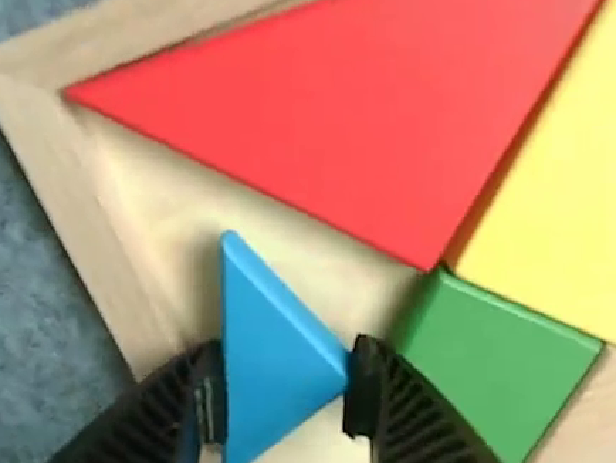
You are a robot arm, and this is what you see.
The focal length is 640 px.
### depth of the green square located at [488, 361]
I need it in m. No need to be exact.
Looks like 0.12 m.

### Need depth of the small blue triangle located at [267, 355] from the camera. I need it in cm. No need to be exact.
Depth: 11 cm.

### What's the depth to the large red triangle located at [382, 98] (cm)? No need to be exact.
Maybe 10 cm.

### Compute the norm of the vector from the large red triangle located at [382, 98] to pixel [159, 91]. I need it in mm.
About 35 mm.

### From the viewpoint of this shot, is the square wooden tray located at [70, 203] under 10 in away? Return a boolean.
True

